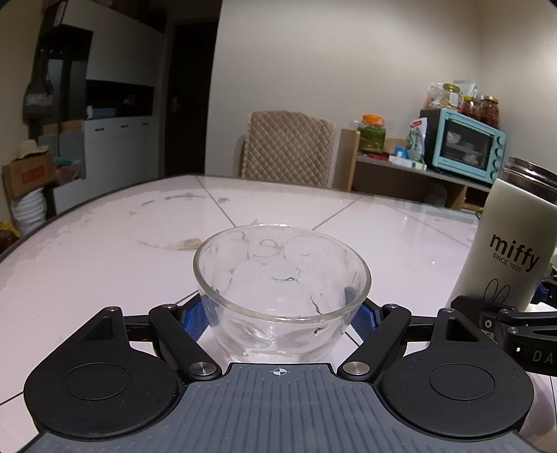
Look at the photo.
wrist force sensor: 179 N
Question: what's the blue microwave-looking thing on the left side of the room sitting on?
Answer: it's actually on the right, on a wooden shelf or counter

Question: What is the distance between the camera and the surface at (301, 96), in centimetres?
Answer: 124.7 cm.

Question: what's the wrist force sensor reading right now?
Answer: 179 N

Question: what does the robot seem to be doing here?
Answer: probably reaching for or handling the clear bowl

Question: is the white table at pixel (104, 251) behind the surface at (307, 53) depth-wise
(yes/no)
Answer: No.

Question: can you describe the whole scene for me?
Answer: a clear round bowl sits on a big pale table, with black gripper fingers in front of it. on the right there's a white cup with dark writing next to a black camera. behind the table are a woven chair back, a blue microwave-like appliance with jars on top, and some cabinets and a dark doorway to the left.

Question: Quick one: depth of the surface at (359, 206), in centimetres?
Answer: 53.8 cm.

